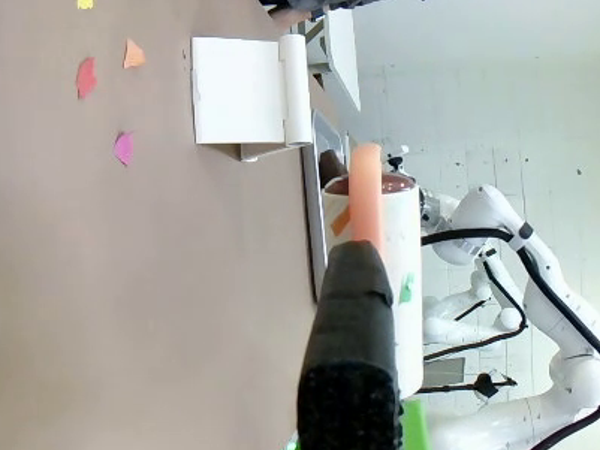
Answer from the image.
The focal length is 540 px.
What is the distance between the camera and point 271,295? Approx. 673 millimetres.
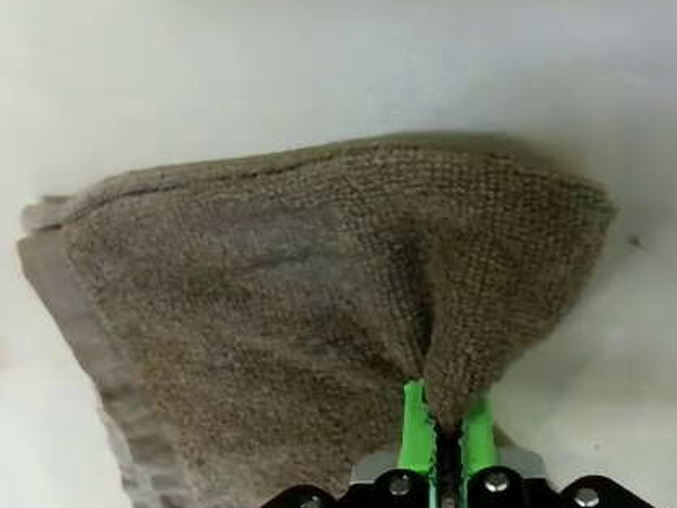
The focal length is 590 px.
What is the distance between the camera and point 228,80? Approx. 142 millimetres.
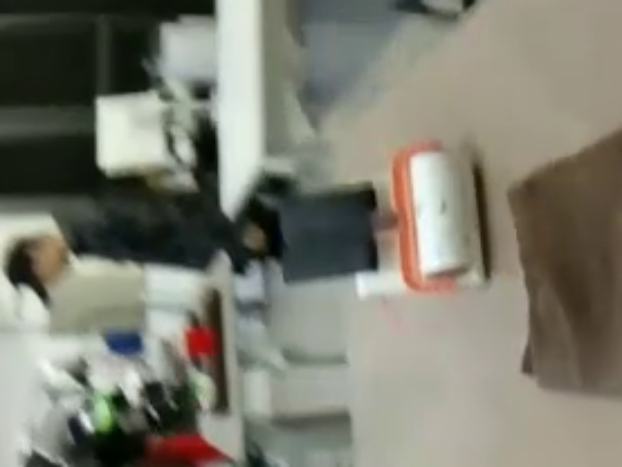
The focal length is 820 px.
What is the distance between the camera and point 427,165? Approx. 675 millimetres.
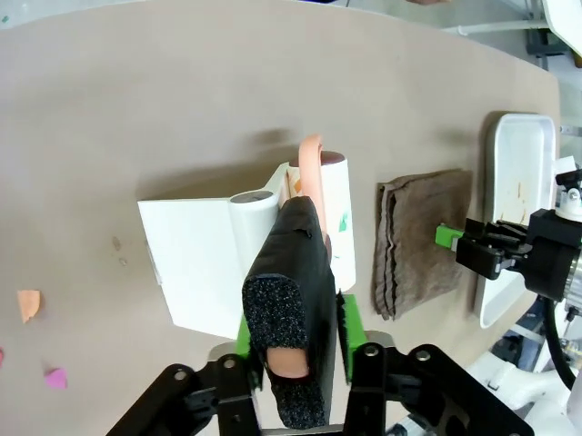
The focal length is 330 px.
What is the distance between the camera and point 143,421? Approx. 74 millimetres.
